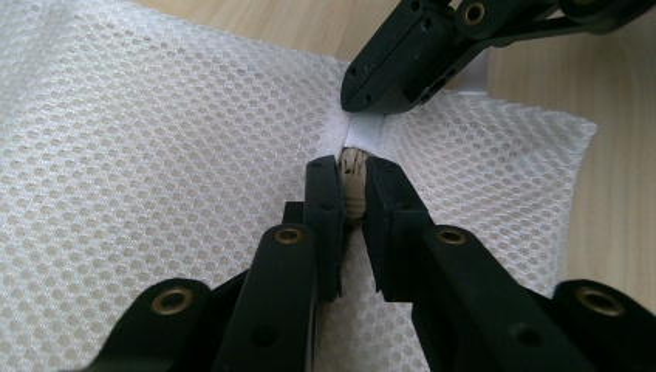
i need the depth for the spot at pixel (192,321)
(Unit: millimeters) Use a full sentence.
The distance from the camera to the spot at pixel (192,321) is 54 millimeters.
Measure how far the spot at pixel (550,84) and the spot at pixel (192,321) are from each other. (Unit: millimeters) Reply in plain English.
Straight-line distance, the spot at pixel (550,84) to the spot at pixel (192,321): 164 millimeters.
Need the camera-distance difference: the spot at pixel (478,169) minus the spot at pixel (61,338). (Unit: millimeters) Use a full sentence.
The depth of the spot at pixel (478,169) minus the depth of the spot at pixel (61,338) comes out to 31 millimeters.
checking depth order, the spot at pixel (550,84) or the spot at pixel (149,152) nearer the camera? Use a full sentence.
Of the spot at pixel (550,84) and the spot at pixel (149,152), the lower depth value goes to the spot at pixel (149,152).
